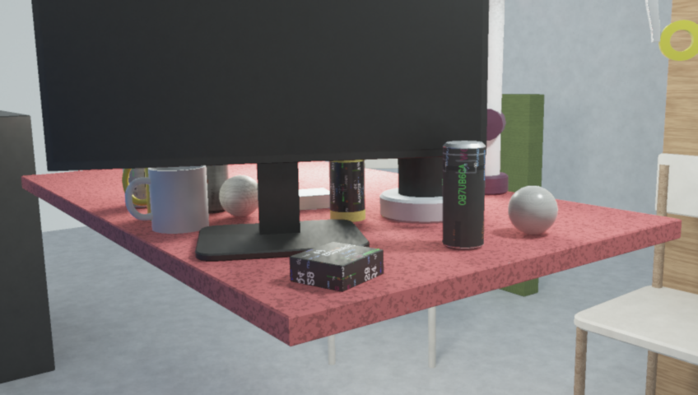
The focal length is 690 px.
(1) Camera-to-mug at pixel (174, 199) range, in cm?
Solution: 97.8 centimetres
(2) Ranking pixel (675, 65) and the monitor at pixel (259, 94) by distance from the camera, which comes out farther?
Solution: pixel (675, 65)
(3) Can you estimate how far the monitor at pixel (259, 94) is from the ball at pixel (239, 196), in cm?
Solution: 22.7 centimetres
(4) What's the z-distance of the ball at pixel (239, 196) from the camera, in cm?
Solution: 106.1 centimetres
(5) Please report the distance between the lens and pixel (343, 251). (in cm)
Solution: 75.7 centimetres
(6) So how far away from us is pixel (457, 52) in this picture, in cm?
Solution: 91.8 centimetres
